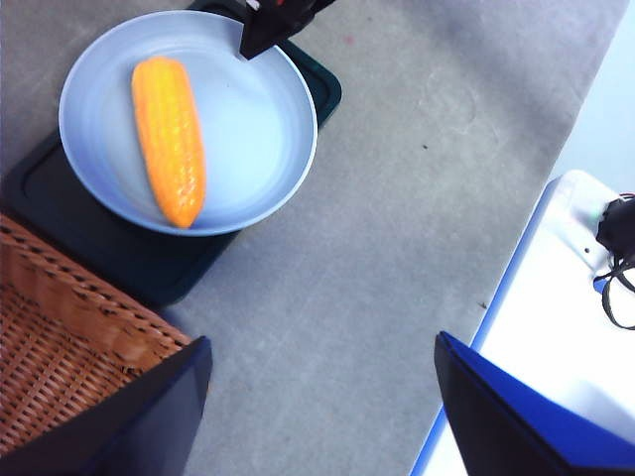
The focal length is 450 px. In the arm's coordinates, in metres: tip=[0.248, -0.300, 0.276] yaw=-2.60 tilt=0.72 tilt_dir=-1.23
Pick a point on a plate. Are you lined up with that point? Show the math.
Plate: pixel (258, 129)
Spot straight below the gripper: (270, 381)
Error right in the image: about -0.021 m
Error up in the image: about 0.218 m
Image right, in the arm's axes = (cos(yaw), sin(yaw)) = (cos(-2.60), sin(-2.60)) = (-0.857, -0.516)
Image up, in the arm's axes = (-sin(yaw), cos(yaw)) = (0.516, -0.857)
Move = error right * image right + error up * image up = -0.021 * (-0.857, -0.516) + 0.218 * (0.516, -0.857) = (0.130, -0.176) m
Target = tip + move = (0.248, -0.300) + (0.130, -0.176) = (0.378, -0.476) m
Distance to move = sqrt(0.130^2 + (-0.176)^2) = 0.219 m
Lined up (within 0.02 m)? 0.219 >= 0.02, so no
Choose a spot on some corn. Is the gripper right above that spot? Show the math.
Corn: pixel (170, 140)
Spot straight below the gripper: (270, 381)
Error right in the image: about -0.088 m
Error up in the image: about 0.176 m
Image right, in the arm's axes = (cos(yaw), sin(yaw)) = (cos(-2.60), sin(-2.60)) = (-0.857, -0.516)
Image up, in the arm's axes = (-sin(yaw), cos(yaw)) = (0.516, -0.857)
Move = error right * image right + error up * image up = -0.088 * (-0.857, -0.516) + 0.176 * (0.516, -0.857) = (0.166, -0.105) m
Target = tip + move = (0.248, -0.300) + (0.166, -0.105) = (0.414, -0.405) m
Distance to move = sqrt(0.166^2 + (-0.105)^2) = 0.196 m
Lined up (within 0.02 m)? 0.196 >= 0.02, so no
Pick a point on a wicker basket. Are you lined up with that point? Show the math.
Wicker basket: pixel (60, 348)
Spot straight below the gripper: (270, 381)
Error right in the image: about -0.151 m
Error up in the image: about 0.021 m
Image right, in the arm's axes = (cos(yaw), sin(yaw)) = (cos(-2.60), sin(-2.60)) = (-0.857, -0.516)
Image up, in the arm's axes = (-sin(yaw), cos(yaw)) = (0.516, -0.857)
Move = error right * image right + error up * image up = -0.151 * (-0.857, -0.516) + 0.021 * (0.516, -0.857) = (0.140, 0.060) m
Target = tip + move = (0.248, -0.300) + (0.140, 0.060) = (0.388, -0.240) m
Distance to move = sqrt(0.140^2 + 0.060^2) = 0.152 m
Lined up (within 0.02 m)? 0.152 >= 0.02, so no
